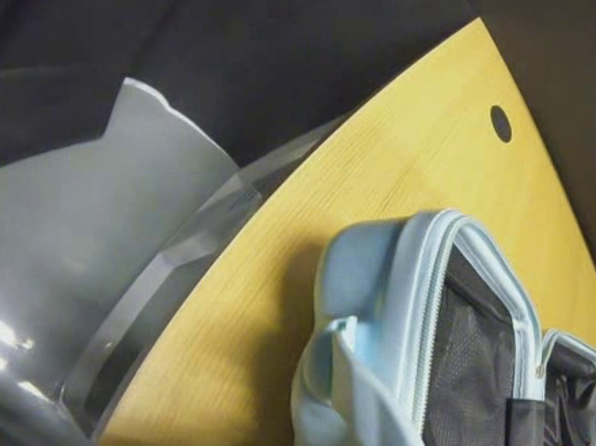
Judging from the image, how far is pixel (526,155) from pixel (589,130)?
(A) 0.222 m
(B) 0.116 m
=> (B) 0.116 m
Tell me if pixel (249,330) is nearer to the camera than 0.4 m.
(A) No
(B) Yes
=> (B) Yes
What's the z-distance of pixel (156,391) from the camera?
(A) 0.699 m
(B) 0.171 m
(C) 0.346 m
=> (B) 0.171 m
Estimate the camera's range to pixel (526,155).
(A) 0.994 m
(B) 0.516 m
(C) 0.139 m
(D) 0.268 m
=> (B) 0.516 m
